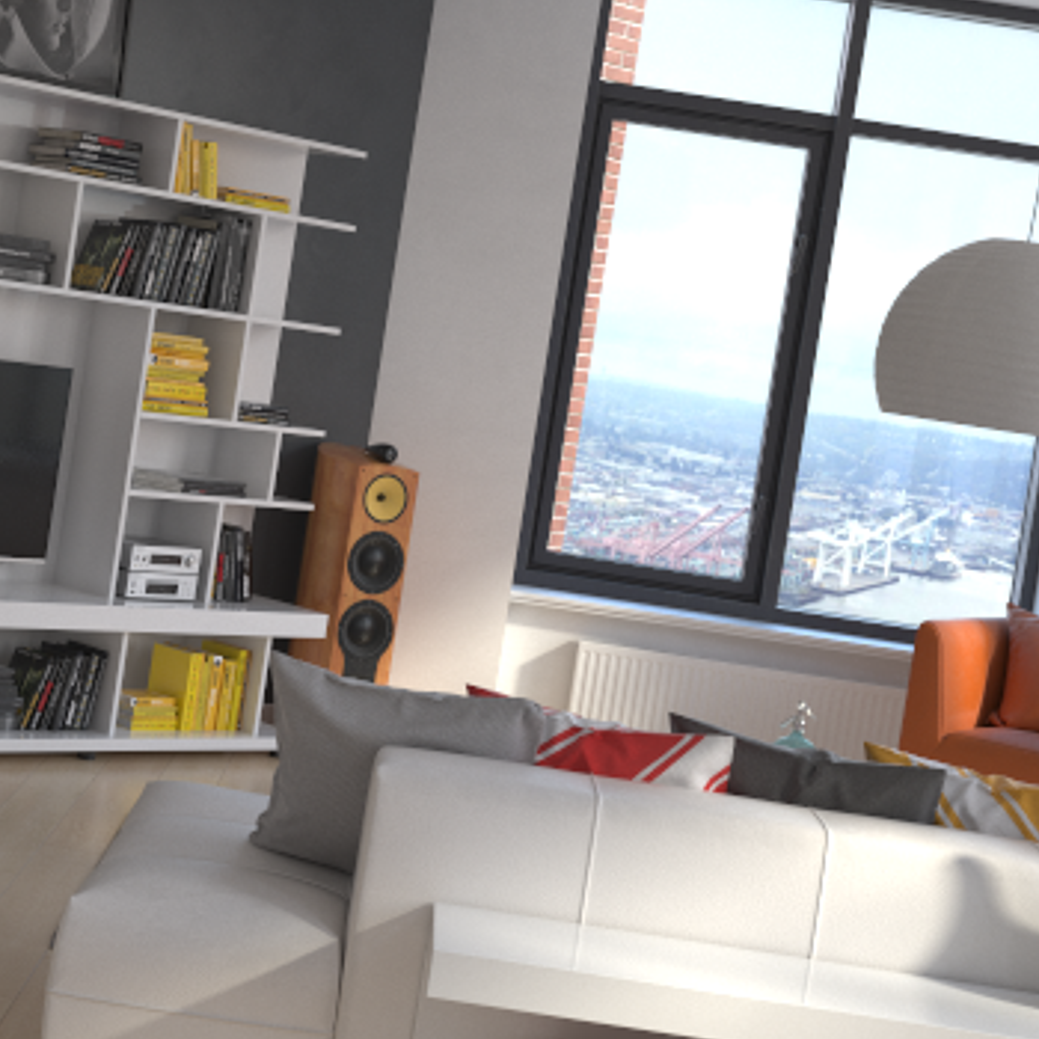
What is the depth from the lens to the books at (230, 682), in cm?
880.9
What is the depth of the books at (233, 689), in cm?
883.4
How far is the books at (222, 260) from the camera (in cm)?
865.9
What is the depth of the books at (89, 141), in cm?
825.8
